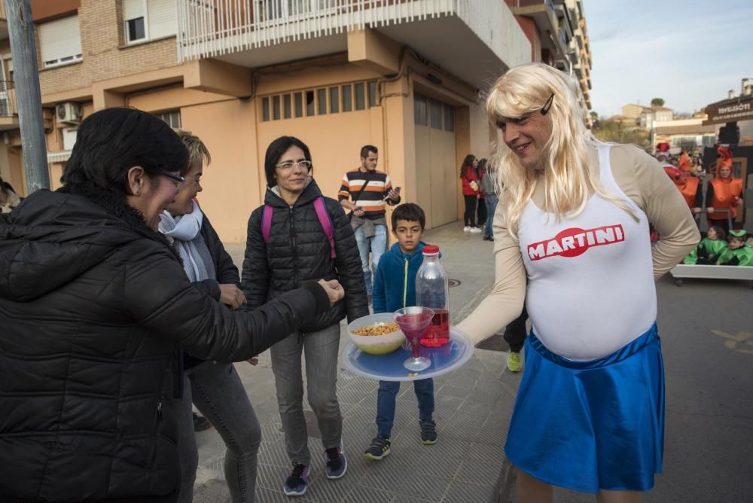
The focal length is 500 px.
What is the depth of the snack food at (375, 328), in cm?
215.4
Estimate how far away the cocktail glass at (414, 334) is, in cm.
192.9
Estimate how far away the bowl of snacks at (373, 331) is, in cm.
201.4
